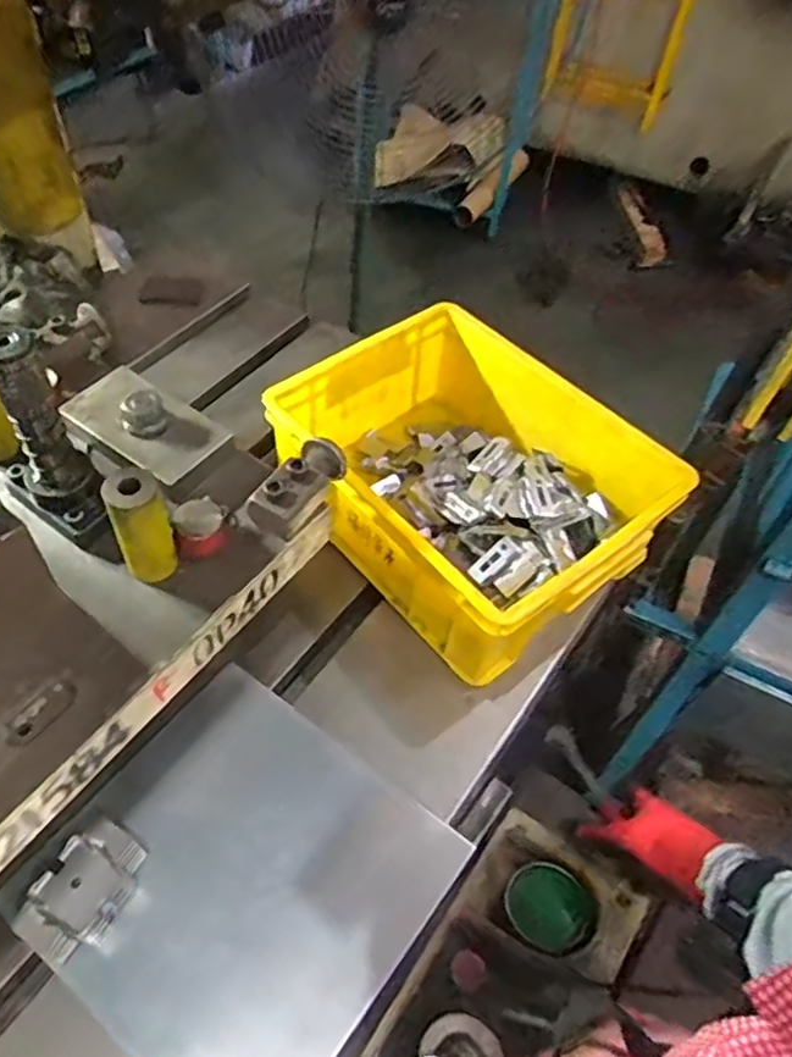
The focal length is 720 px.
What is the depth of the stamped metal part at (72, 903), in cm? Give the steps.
Endpoints: (131, 834), (35, 952)
Physical span ≈ 11.3 cm
Apparent span = √((131 - 35)² + (952 - 834)²) = 152 px
Depth = focal length · physical span / apparent span = 720 · 11.3 / 152 = 53.5 cm
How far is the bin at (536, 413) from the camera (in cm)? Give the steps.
Endpoints: (352, 343), (588, 599)
Physical span ≈ 35.1 cm
Apparent span = √((588 - 352)² + (599 - 343)²) = 348 px
Depth = focal length · physical span / apparent span = 720 · 35.1 / 348 = 72.6 cm
